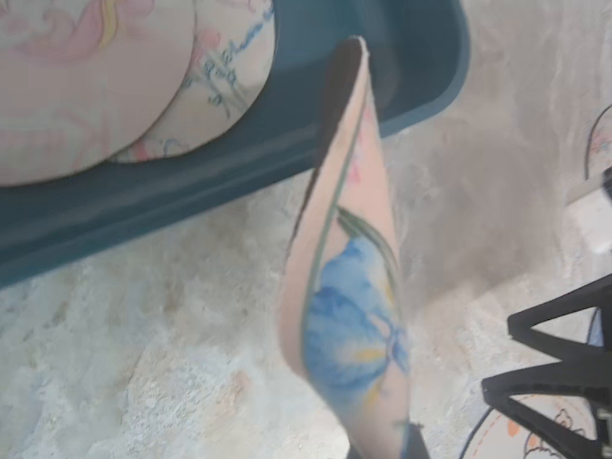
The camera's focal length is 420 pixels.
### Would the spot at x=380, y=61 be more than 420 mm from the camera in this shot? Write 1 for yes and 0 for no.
0

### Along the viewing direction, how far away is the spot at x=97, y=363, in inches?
About 10 in from the camera.

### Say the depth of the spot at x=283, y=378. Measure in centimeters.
Around 27 cm.

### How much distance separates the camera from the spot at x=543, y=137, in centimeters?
About 33 cm from the camera.

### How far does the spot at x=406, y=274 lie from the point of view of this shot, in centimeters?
29 cm or so.

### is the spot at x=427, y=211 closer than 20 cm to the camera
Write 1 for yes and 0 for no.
0

